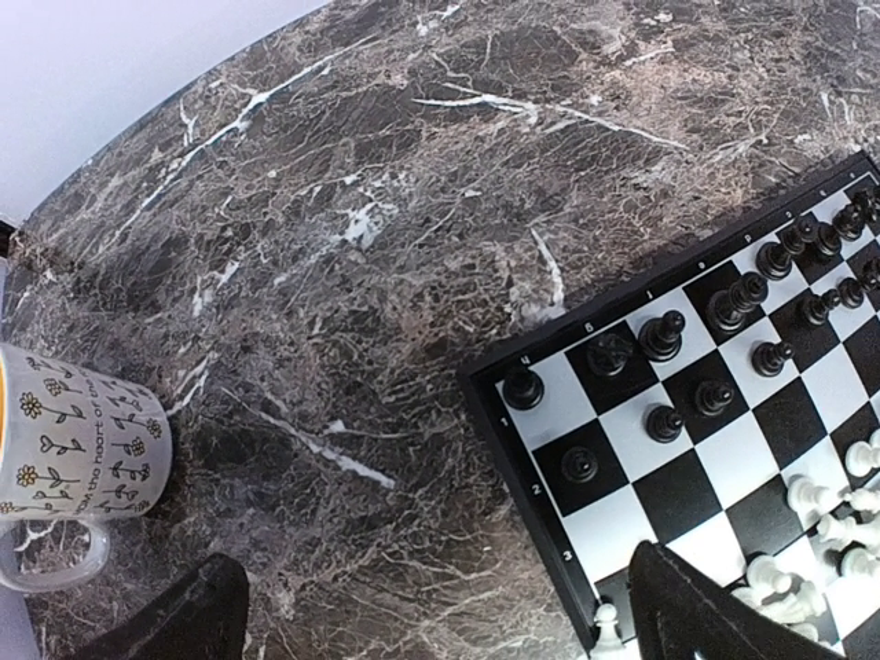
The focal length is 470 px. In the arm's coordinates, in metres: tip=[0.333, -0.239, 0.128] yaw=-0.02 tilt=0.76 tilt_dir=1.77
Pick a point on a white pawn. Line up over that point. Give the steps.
White pawn: pixel (807, 495)
Going straight down, the gripper lands at: (491, 528)
Gap right in the picture ≈ 0.141 m
Gap up in the picture ≈ 0.000 m
Picture right, in the arm's axes = (cos(yaw), sin(yaw)) = (cos(-0.02), sin(-0.02)) = (1.000, -0.020)
Picture up, in the arm's axes = (-sin(yaw), cos(yaw)) = (0.020, 1.000)
Move = gap right * picture right + gap up * picture up = 0.141 * (1.000, -0.020) + 0.000 * (0.020, 1.000) = (0.141, -0.003) m
New position = tip + move = (0.333, -0.239) + (0.141, -0.003) = (0.474, -0.242) m
Length of the move = sqrt(0.141^2 + (-0.003)^2) = 0.141 m
Lined up before the move (within 0.02 m)? 0.141 >= 0.02, so no
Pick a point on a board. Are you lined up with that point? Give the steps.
Board: pixel (704, 494)
Going straight down, the gripper lands at: (491, 528)
Gap right in the picture ≈ 0.094 m
Gap up in the picture ≈ 0.008 m
Picture right, in the arm's axes = (cos(yaw), sin(yaw)) = (cos(-0.02), sin(-0.02)) = (1.000, -0.020)
Picture up, in the arm's axes = (-sin(yaw), cos(yaw)) = (0.020, 1.000)
Move = gap right * picture right + gap up * picture up = 0.094 * (1.000, -0.020) + 0.008 * (0.020, 1.000) = (0.094, 0.006) m
New position = tip + move = (0.333, -0.239) + (0.094, 0.006) = (0.427, -0.233) m
Length of the move = sqrt(0.094^2 + 0.006^2) = 0.094 m
Lined up (within 0.02 m)? 0.094 >= 0.02, so no
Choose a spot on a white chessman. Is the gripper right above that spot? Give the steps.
White chessman: pixel (765, 578)
Going straight down, the gripper lands at: (491, 528)
Gap right in the picture ≈ 0.119 m
Gap up in the picture ≈ -0.032 m
Picture right, in the arm's axes = (cos(yaw), sin(yaw)) = (cos(-0.02), sin(-0.02)) = (1.000, -0.020)
Picture up, in the arm's axes = (-sin(yaw), cos(yaw)) = (0.020, 1.000)
Move = gap right * picture right + gap up * picture up = 0.119 * (1.000, -0.020) + (-0.032) * (0.020, 1.000) = (0.118, -0.034) m
New position = tip + move = (0.333, -0.239) + (0.118, -0.034) = (0.451, -0.273) m
Length of the move = sqrt(0.118^2 + (-0.034)^2) = 0.123 m
Lined up (within 0.02 m)? 0.123 >= 0.02, so no
